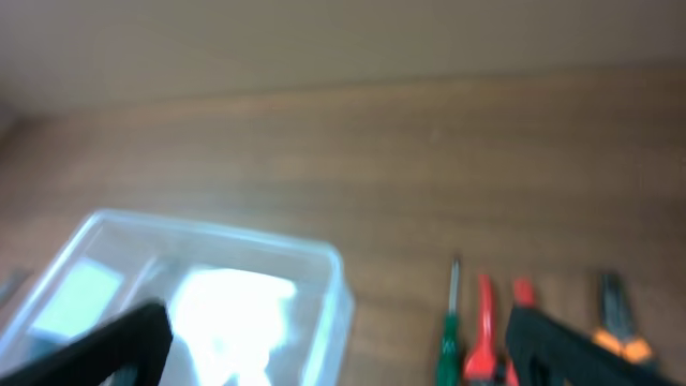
how far ahead along the gripper direction is the green screwdriver at <449, 321>
Answer in cm. Leave out the unit. Answer: 16.8
For alignment with the green screwdriver at <449, 321>, what lateral step should the arm take in cm? Answer: right by 9.9
In the gripper's frame of reference, is the green screwdriver at <449, 321> up or down from the jaws' axis, and how much in cm? Answer: down by 16.8
